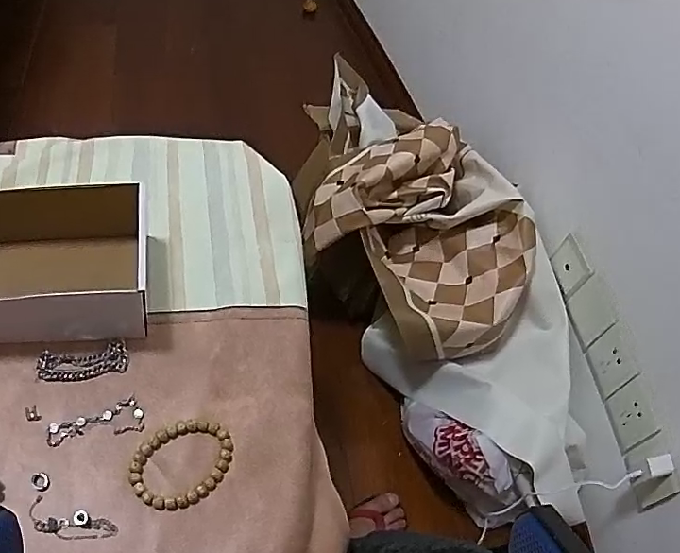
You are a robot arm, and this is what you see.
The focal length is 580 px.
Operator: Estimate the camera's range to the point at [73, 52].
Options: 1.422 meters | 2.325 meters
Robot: 1.422 meters
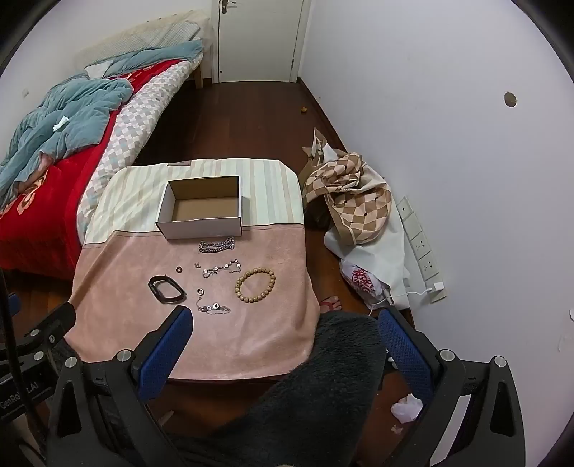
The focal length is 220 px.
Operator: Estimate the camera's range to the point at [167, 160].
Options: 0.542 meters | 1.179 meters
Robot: 1.179 meters
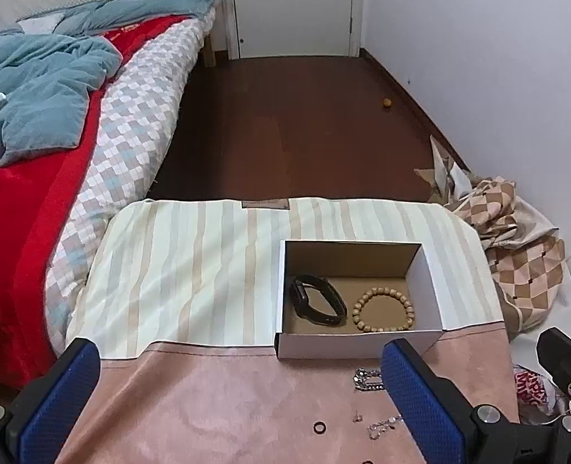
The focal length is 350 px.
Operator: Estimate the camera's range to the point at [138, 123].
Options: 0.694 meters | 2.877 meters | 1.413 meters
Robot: 0.694 meters
